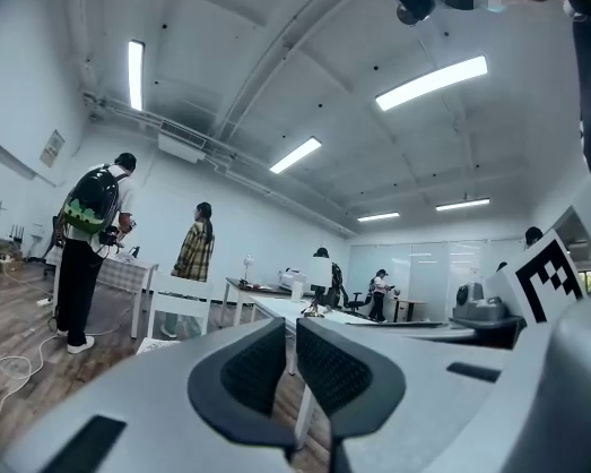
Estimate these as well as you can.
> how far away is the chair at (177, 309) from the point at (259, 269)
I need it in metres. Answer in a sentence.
The estimated distance from the chair at (177, 309) to the point at (259, 269) is 3.36 m.
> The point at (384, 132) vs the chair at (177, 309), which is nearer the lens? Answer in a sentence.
Measured from the camera, the closer of the point at (384, 132) and the chair at (177, 309) is the chair at (177, 309).
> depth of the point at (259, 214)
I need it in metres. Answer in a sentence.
In this image, the depth of the point at (259, 214) is roughly 4.29 m.
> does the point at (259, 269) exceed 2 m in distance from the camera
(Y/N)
Y
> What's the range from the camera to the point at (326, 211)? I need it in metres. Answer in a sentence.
The camera's distance to the point at (326, 211) comes out to 5.71 m.
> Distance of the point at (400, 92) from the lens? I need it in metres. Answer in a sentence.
Along the camera's viewing axis, the point at (400, 92) is 1.26 m out.
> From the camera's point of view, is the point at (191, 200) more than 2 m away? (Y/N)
Y
